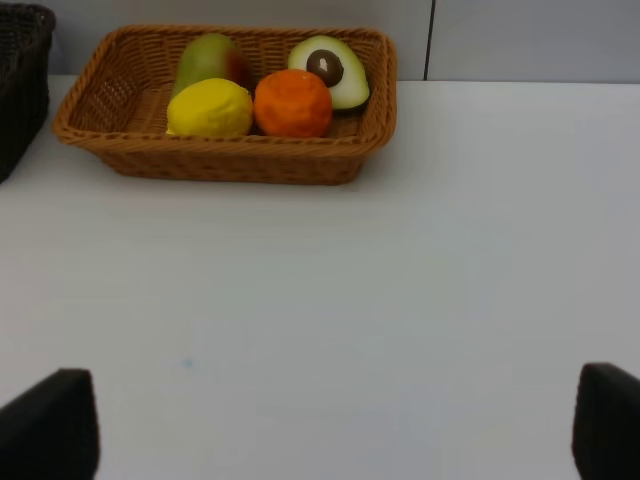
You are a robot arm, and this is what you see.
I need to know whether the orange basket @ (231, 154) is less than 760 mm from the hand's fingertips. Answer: yes
